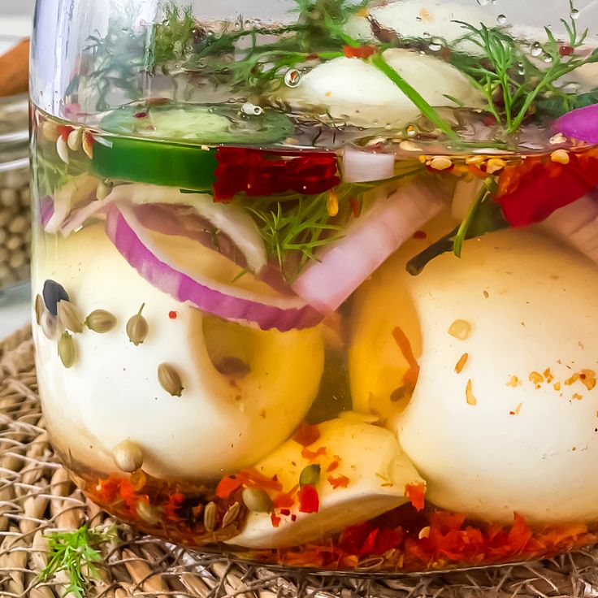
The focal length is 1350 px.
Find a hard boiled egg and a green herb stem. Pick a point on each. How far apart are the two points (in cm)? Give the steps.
Hard boiled egg: at (179, 341), depth ≈ 22.3 cm
Green herb stem: at (413, 96), depth ≈ 22.2 cm
Gap in the image plane ≈ 5.6 cm
Depth gap = 22.3 − 22.2 = 0.1 cm
Distance = √(gap in the image plane² + depth gap²) = √(5.6² + 0.1²) = 5.6 cm
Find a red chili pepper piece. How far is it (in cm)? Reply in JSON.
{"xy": [272, 173], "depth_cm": 21.2}
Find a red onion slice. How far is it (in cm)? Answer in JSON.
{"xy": [198, 286], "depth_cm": 21.9}
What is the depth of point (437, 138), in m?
0.219
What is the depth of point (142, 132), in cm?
22.4
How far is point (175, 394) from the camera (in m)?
0.224
